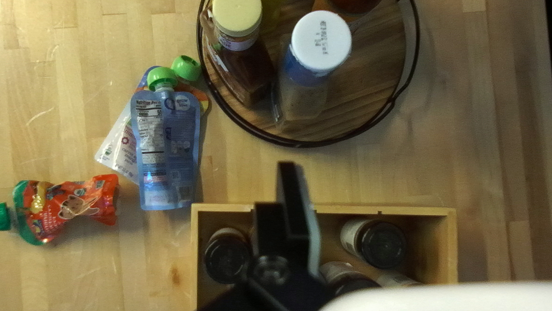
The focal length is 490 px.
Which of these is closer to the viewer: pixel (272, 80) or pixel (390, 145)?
pixel (272, 80)
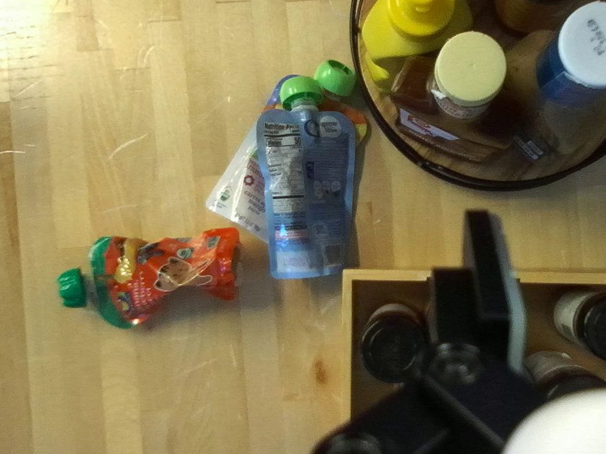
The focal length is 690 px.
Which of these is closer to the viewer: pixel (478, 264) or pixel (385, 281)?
pixel (478, 264)
